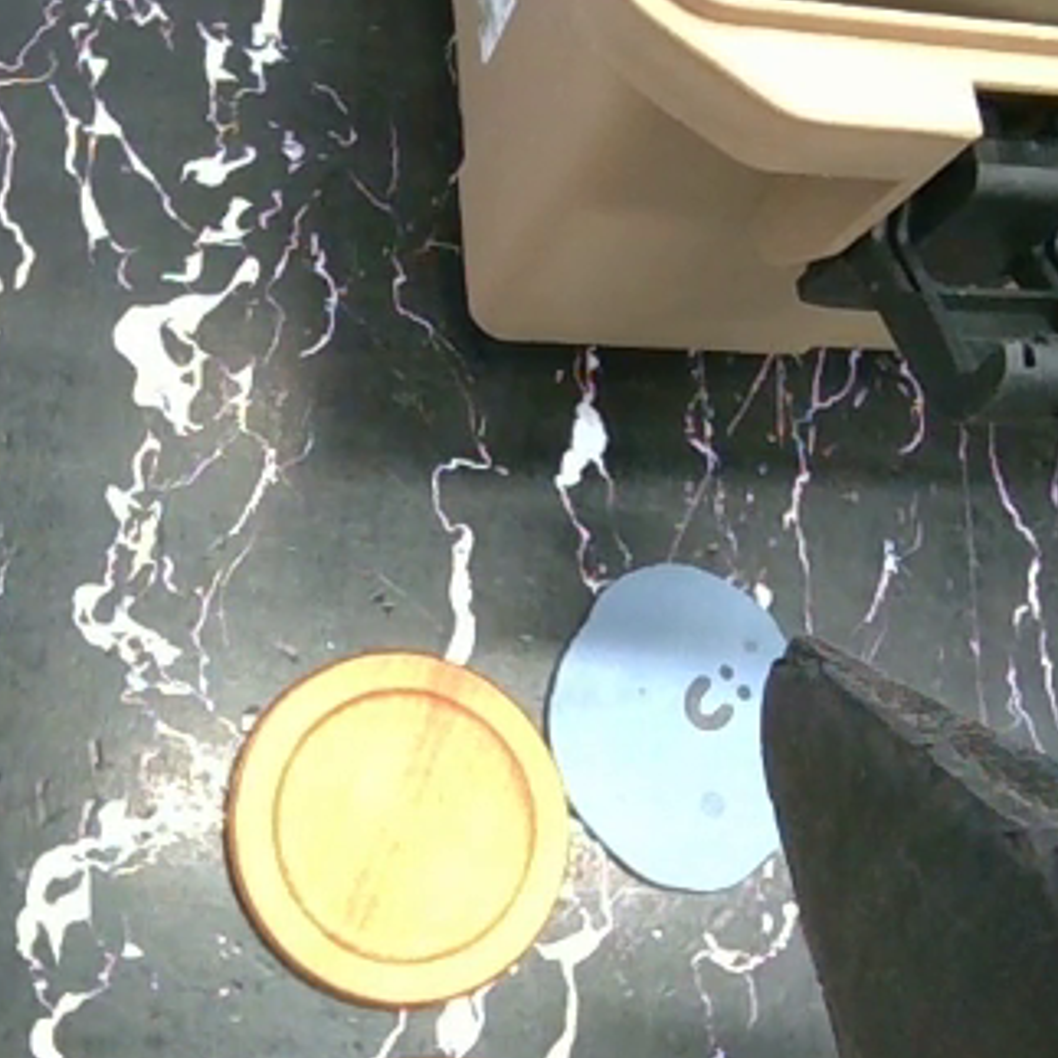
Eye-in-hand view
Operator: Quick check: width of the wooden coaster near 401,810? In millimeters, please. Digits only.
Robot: 88
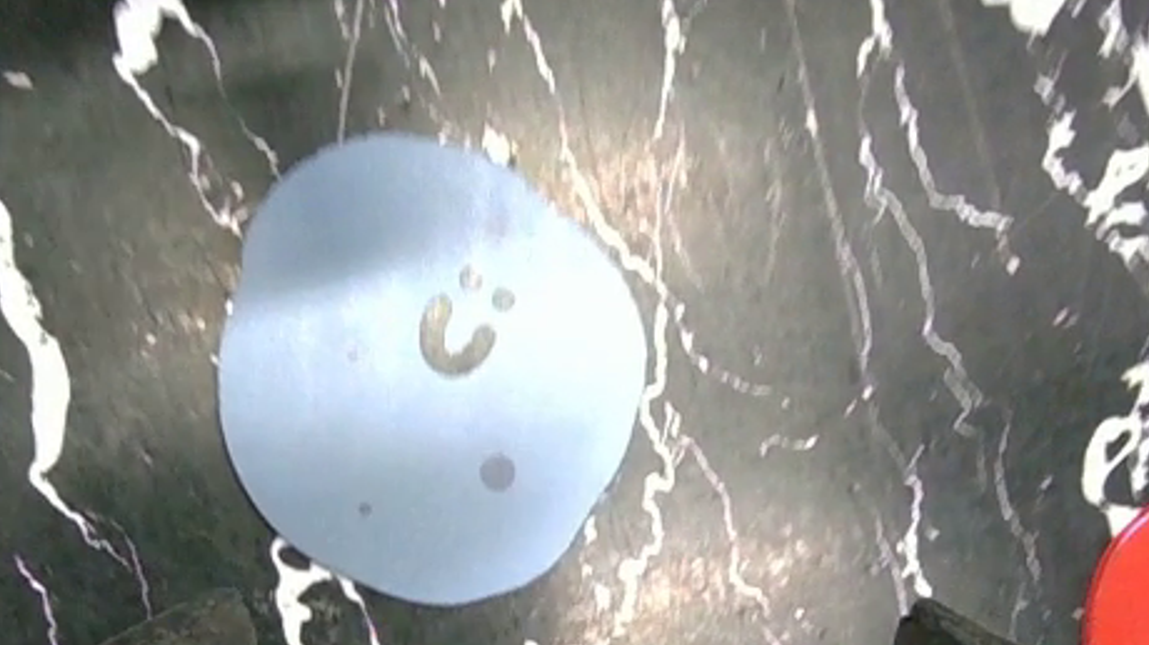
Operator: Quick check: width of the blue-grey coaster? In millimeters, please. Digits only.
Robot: 80
